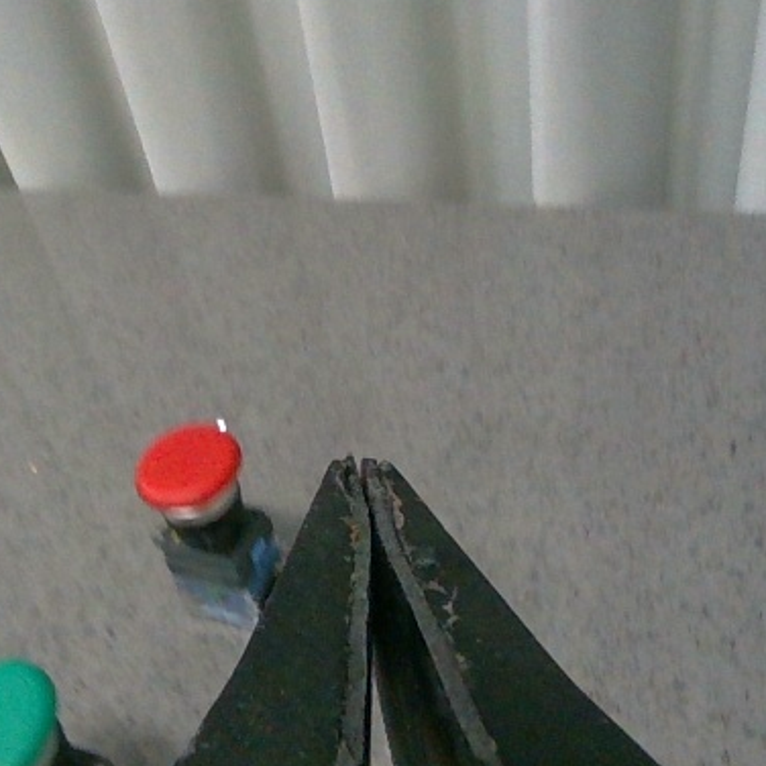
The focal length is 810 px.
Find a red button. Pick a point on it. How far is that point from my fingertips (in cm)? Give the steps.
Where the fingertips would meet: at (329, 485), depth ≈ 10.0 cm
Red button: at (190, 465), depth ≈ 28.2 cm
Forward = object depth − fingertip depth = 28.2 − 10.0 = 18.2 cm
Right of the fingertips ≈ -3.4 cm
Down from the fingertips ≈ 3.4 cm
Total distance = √(forward² + right² + down²) = √(18.2² + (-3.4)² + 3.4²) = 18.8 cm
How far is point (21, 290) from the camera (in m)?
0.582
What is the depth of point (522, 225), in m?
0.507
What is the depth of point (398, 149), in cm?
57.4
